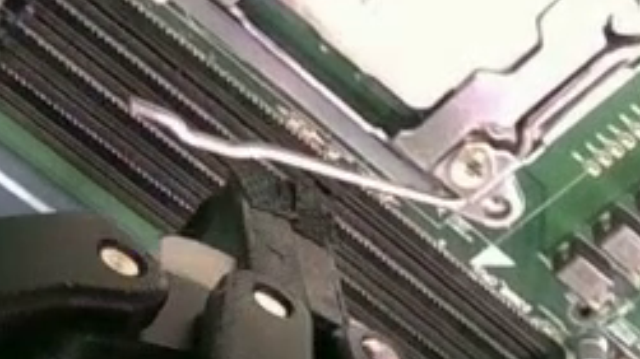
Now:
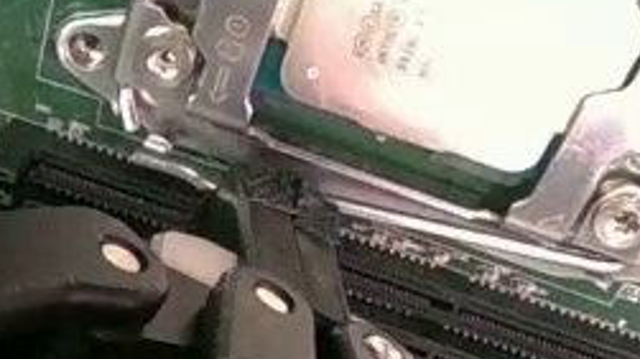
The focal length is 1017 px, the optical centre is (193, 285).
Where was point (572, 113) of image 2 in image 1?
[465, 78]
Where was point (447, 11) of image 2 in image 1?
out of view
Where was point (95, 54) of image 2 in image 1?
out of view
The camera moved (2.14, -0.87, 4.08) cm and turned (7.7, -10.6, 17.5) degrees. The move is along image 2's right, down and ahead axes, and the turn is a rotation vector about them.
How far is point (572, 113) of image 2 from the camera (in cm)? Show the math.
Same point in image 1: (465, 78)
Lens distortion: small
Without the rotation = (465, 78) rotated by (-7.7, 10.6, -17.5) degrees = (608, 103)
Shift in x = 608 - 572 = 36 px
Pixels from centre = 608 - 193 = 415 px
Depth = (focal length × move right - pixels from centre × move ahead) / shift = (1017 × 2.14 - 415 × 4.08) / 36 = (2176.38 - 1693.2) / 36 = 483.18 / 36 = 13.4 cm
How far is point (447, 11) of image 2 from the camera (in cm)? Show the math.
Same point in image 1: out of view, so can't triangulate
Depth by eye ≈ 13.1 cm
